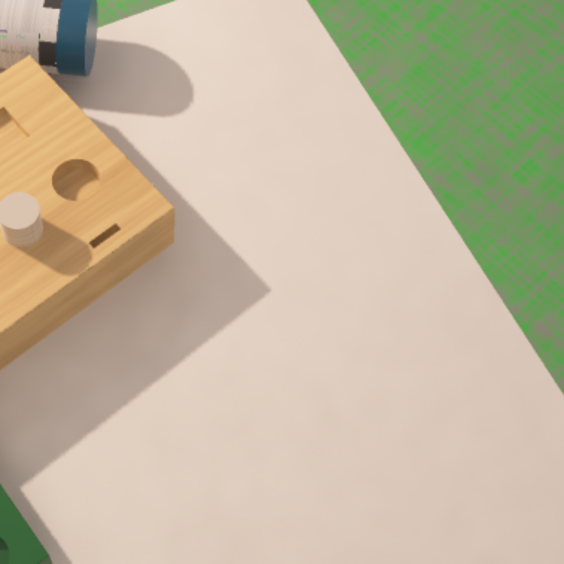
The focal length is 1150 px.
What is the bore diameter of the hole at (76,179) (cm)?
Approx. 2 centimetres.
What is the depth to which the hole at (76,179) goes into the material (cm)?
Approx. 1 centimetre.
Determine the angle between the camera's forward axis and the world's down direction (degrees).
Approx. 26 degrees.
